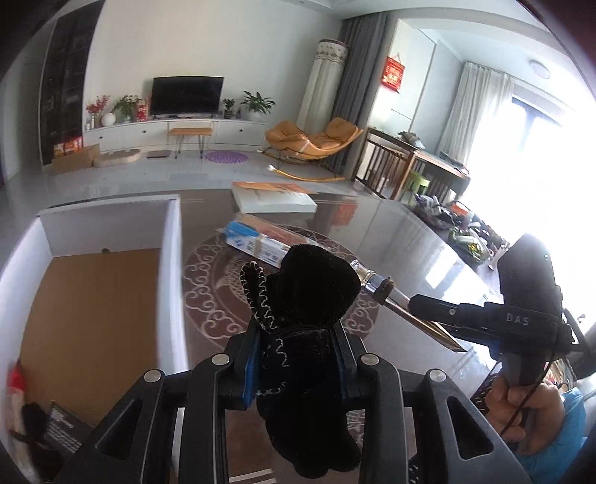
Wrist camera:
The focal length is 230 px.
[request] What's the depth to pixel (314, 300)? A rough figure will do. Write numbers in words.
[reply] One hundred six millimetres.
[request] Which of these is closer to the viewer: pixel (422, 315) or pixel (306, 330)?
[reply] Pixel (306, 330).
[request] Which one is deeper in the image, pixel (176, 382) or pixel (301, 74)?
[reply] Pixel (301, 74).
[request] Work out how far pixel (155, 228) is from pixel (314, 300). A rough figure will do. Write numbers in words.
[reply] Three hundred sixty-seven millimetres.
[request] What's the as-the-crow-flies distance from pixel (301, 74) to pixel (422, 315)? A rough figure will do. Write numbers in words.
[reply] Three thousand two hundred eighty-two millimetres.
